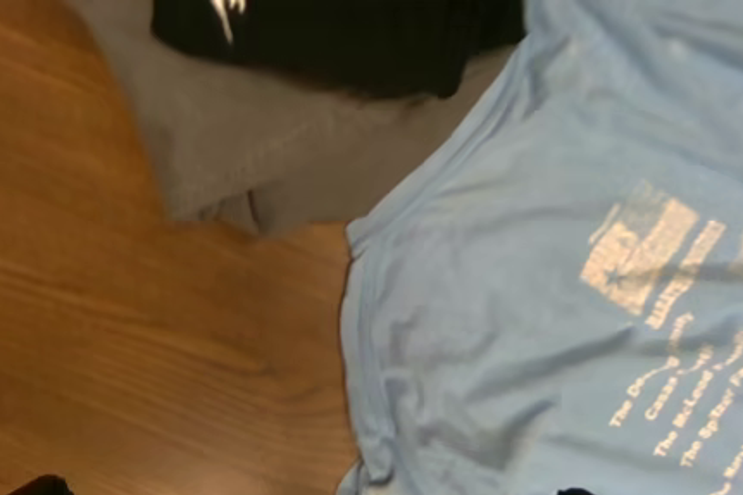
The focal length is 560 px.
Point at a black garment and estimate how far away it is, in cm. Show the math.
Position in the image: (388, 49)
Edge pixels: (178, 48), (485, 48)
Span in pixels = 485 − 178 = 307 px
Physical span ≈ 16.0 cm
Distance = focal length × physical span ÷ span in pixels = 560 × 16.0 ÷ 307 = 29.2 cm
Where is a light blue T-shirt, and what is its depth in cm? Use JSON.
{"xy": [602, 316], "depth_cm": 40.6}
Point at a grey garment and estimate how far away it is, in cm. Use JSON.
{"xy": [281, 154], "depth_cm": 32.5}
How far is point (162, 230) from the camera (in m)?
0.414
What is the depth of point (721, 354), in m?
0.405
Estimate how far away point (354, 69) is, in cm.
28.8
